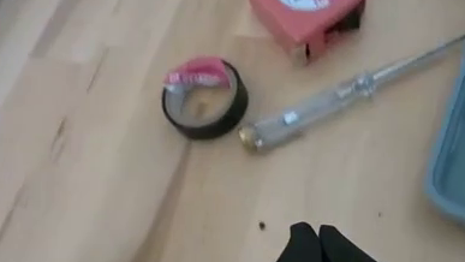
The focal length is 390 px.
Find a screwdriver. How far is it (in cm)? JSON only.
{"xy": [275, 130], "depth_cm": 19.0}
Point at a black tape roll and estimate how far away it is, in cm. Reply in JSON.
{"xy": [206, 132], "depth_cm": 19.2}
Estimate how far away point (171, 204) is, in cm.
18.9
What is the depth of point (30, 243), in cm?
19.4
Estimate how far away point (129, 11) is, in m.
0.24
